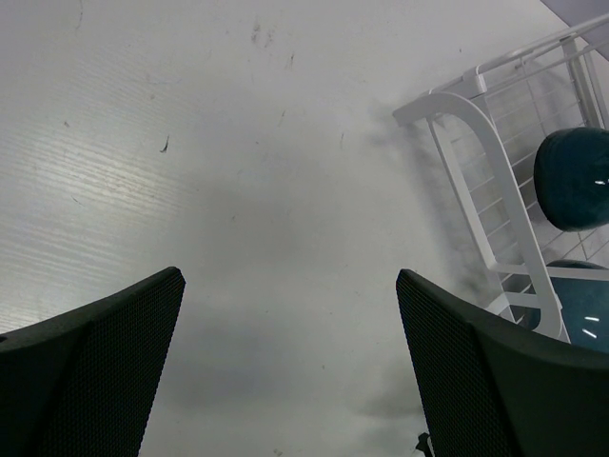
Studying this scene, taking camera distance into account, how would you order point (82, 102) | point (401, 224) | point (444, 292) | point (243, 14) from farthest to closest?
point (401, 224), point (243, 14), point (82, 102), point (444, 292)

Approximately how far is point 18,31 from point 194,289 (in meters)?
0.222

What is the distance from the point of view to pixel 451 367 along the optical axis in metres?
0.095

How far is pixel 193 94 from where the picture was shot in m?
0.308

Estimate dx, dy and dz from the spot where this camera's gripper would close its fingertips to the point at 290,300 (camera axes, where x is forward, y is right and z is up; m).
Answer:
(0.191, -0.005, -0.046)

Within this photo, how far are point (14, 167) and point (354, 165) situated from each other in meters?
0.278

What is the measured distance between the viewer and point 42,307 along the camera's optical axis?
0.260m

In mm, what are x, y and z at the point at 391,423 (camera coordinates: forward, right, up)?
(385, 92, -200)

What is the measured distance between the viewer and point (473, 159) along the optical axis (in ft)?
1.459

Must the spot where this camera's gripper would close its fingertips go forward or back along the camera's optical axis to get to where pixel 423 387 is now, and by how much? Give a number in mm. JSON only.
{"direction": "back", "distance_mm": 33}

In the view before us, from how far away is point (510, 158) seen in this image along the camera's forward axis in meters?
0.474

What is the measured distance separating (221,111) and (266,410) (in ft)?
0.865

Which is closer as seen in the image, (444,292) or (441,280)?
(444,292)

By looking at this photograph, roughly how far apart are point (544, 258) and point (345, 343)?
12.80 inches

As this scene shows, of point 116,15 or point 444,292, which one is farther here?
point 116,15

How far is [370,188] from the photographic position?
0.381 metres

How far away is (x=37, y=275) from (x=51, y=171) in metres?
0.074

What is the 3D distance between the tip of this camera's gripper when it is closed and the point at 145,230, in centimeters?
18.4

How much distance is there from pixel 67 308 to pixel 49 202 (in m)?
0.078

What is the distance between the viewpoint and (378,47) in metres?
0.389

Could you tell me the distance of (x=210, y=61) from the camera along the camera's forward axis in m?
0.314

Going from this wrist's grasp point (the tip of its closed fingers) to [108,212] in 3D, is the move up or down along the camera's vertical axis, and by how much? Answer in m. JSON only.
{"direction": "up", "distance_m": 0.031}

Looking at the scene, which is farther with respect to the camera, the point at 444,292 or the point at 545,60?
the point at 545,60

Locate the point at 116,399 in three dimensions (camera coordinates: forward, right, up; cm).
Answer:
(9.9, -5.0, -4.5)

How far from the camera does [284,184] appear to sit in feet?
1.116

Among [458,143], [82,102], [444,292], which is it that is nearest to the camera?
[444,292]

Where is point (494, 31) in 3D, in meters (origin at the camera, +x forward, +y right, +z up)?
(0.466, 0.242, 0.252)
